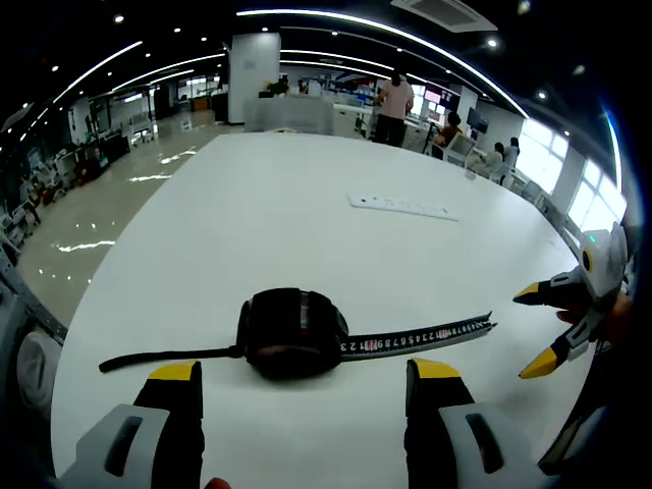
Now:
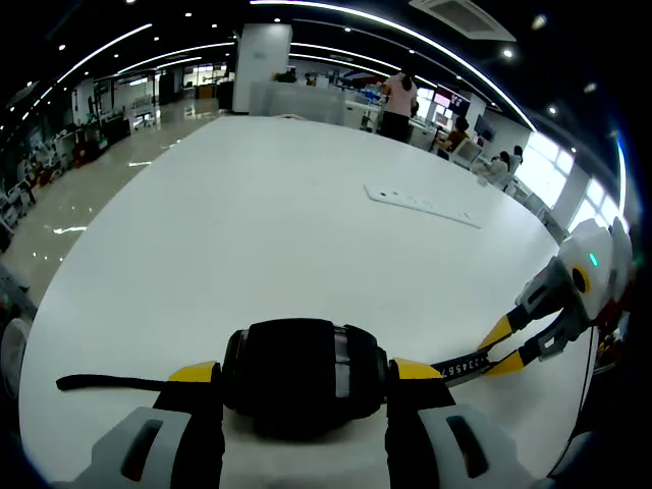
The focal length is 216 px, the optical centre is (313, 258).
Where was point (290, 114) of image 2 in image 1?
[283, 128]
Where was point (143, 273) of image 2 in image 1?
[171, 279]
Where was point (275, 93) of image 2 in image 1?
[268, 106]
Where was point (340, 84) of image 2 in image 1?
[333, 87]
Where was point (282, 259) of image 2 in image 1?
[282, 261]
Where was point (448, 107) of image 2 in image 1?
[439, 103]
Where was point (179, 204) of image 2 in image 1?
[194, 221]
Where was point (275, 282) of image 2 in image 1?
[277, 279]
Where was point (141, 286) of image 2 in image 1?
[171, 289]
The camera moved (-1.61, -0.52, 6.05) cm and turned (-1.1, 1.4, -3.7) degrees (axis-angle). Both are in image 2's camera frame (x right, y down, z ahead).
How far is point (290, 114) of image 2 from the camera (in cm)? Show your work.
In image 1: (283, 128)
Lens distortion: too large to triangulate
Depth by eye ≈ 76.6 cm
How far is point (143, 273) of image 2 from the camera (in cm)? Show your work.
In image 1: (171, 279)
Lens distortion: too large to triangulate
Depth by eye ≈ 16.9 cm
